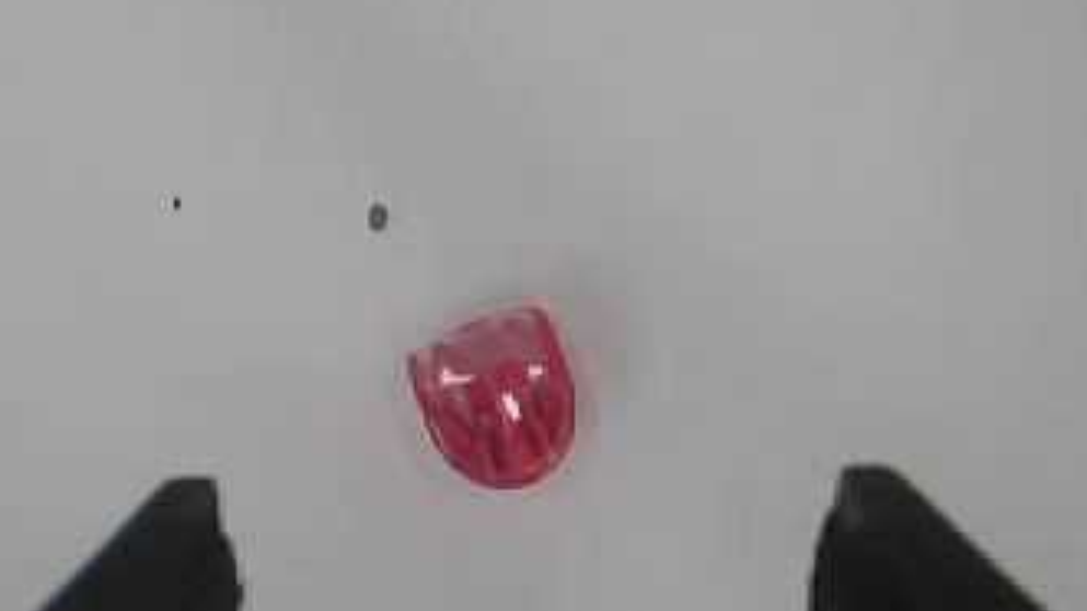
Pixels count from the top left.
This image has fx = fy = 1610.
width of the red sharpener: 0.037 m.
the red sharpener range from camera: 0.381 m.
